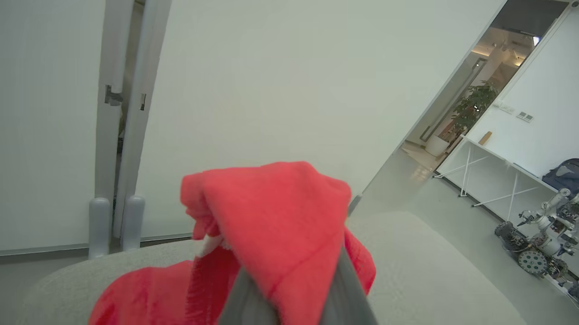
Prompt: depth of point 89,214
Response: Around 20.1 inches.

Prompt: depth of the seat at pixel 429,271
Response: Around 23.8 inches.

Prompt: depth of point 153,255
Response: Around 13.6 inches.

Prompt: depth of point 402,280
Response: Around 20.3 inches.

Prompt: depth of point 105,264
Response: Around 12.2 inches.

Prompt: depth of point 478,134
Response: Around 124.8 inches.

